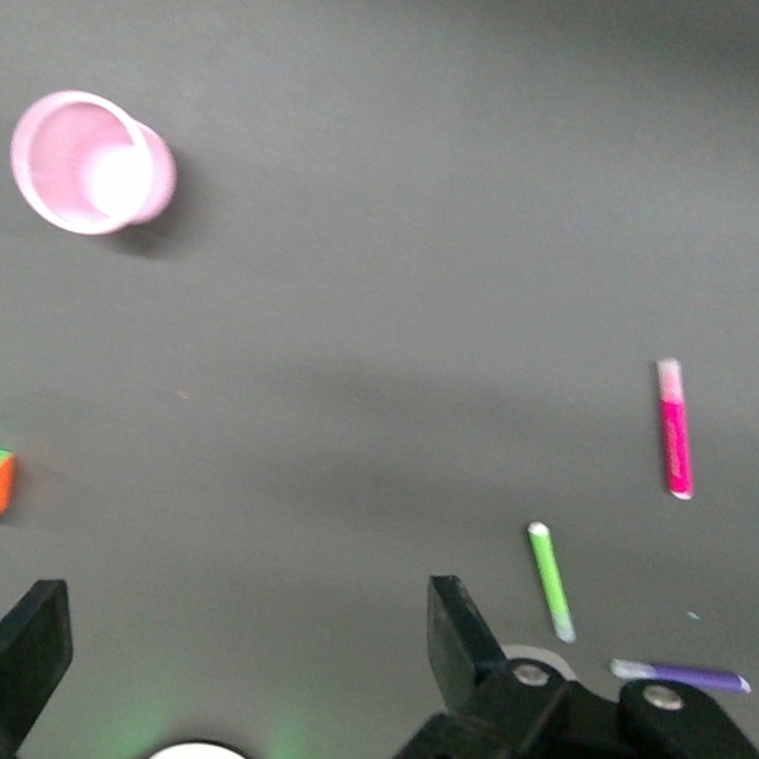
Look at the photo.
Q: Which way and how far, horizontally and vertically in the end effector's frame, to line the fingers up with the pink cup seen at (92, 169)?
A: left: 15.2 centimeters, up: 20.9 centimeters
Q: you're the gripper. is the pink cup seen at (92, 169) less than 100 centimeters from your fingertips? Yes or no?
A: yes
